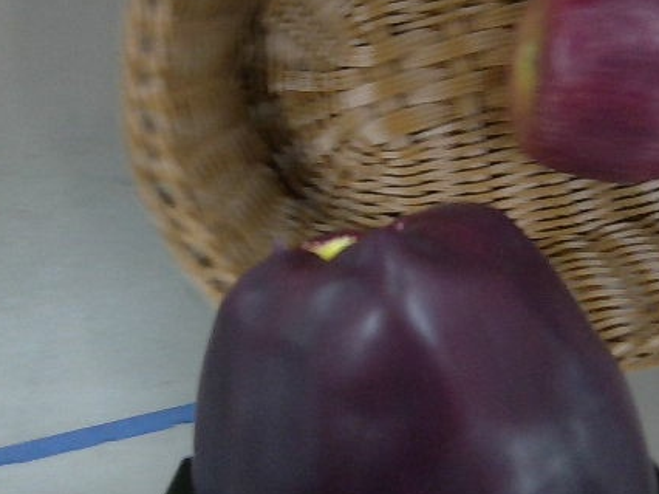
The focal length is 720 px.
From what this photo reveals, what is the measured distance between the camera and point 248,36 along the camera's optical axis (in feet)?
0.98

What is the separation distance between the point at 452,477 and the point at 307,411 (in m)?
0.03

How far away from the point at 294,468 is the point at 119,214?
0.748 feet

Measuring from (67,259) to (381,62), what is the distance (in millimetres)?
165

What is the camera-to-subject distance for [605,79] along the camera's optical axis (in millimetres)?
234

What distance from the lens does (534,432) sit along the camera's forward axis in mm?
114

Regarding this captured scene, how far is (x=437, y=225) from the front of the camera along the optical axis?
0.14m

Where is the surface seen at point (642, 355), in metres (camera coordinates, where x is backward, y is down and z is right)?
(-0.281, 0.043, 0.124)

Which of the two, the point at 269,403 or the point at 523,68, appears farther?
the point at 523,68

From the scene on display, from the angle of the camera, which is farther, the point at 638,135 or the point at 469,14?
the point at 469,14

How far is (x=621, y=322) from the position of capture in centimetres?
28.7

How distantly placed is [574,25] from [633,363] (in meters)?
0.14

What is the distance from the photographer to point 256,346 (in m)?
0.13

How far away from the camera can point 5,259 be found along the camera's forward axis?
0.33 metres

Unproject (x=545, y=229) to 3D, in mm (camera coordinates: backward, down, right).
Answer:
(-318, -8, 97)

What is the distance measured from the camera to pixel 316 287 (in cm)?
12.6

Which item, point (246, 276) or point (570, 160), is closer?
point (246, 276)

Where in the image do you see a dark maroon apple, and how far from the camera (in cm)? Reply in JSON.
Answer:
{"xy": [416, 404], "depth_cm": 11.5}
